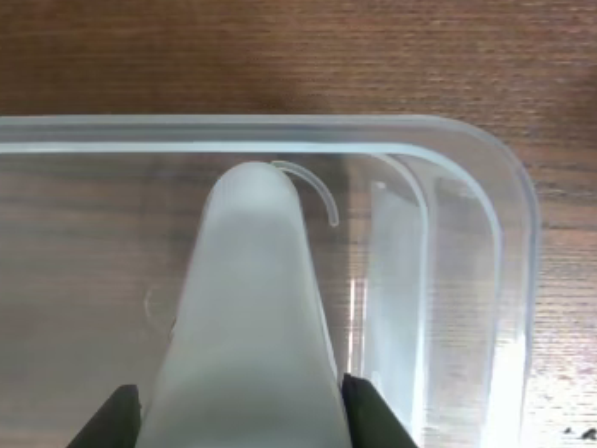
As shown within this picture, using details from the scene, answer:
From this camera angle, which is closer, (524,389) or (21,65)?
(21,65)

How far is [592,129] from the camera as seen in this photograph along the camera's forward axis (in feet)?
0.647

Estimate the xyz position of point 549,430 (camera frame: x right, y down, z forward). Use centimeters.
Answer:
(9.1, 7.6, 22.1)

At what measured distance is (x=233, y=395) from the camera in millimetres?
77

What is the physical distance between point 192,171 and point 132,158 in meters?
0.021

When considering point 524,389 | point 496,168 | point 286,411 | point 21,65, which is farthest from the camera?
point 524,389

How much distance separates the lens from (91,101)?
0.180m

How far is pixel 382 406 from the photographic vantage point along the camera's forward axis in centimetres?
8.5

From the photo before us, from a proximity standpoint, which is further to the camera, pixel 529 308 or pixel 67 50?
pixel 529 308

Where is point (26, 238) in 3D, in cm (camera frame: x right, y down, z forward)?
(-9.8, 0.5, 18.8)

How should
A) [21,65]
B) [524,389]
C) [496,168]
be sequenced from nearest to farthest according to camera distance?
[21,65]
[496,168]
[524,389]

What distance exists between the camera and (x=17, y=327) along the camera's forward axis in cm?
19.4

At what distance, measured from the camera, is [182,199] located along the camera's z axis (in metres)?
0.190

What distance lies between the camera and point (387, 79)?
7.39 inches

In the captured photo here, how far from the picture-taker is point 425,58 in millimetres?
188

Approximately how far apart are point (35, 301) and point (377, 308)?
12.4 centimetres

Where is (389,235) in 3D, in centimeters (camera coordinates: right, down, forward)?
(3.0, 0.4, 19.8)

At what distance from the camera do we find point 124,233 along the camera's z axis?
191 mm

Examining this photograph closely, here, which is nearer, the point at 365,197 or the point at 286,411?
the point at 286,411

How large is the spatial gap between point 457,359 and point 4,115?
7.17 inches

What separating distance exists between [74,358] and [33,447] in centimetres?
4.2

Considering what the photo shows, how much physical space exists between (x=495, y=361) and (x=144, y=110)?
152 mm

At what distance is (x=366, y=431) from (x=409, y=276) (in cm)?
12.7
